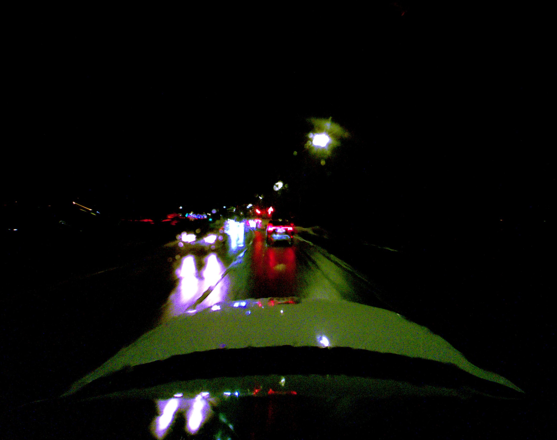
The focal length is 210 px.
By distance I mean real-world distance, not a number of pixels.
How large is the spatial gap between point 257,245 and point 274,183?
27.3 metres

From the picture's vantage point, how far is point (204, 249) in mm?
11269

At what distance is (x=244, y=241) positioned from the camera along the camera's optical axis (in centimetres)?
1510

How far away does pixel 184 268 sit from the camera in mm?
6672

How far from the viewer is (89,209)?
1521 centimetres

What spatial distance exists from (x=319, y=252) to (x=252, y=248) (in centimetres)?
367

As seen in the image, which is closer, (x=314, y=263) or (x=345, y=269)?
(x=345, y=269)

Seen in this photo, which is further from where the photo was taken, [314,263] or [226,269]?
[314,263]

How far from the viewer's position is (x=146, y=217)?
64.5ft

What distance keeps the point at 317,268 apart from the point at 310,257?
1.82m

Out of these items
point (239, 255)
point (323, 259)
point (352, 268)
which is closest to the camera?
point (352, 268)

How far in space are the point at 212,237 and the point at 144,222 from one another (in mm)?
11760

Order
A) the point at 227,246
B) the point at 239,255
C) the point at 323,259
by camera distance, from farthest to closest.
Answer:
1. the point at 227,246
2. the point at 239,255
3. the point at 323,259

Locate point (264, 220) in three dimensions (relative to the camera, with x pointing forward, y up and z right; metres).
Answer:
(32.57, -0.20, -2.76)

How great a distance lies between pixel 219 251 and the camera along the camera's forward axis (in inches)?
461

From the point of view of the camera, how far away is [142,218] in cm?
1887

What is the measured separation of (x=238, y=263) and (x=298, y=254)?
9.23ft

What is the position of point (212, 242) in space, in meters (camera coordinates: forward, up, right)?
(11.38, -1.29, -3.80)

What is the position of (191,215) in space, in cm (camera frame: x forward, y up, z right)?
(4005, 65, -1740)

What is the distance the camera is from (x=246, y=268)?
6.69 metres

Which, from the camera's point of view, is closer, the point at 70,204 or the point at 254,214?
the point at 70,204

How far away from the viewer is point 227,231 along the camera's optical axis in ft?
42.7

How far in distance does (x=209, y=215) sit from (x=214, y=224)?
1141 cm
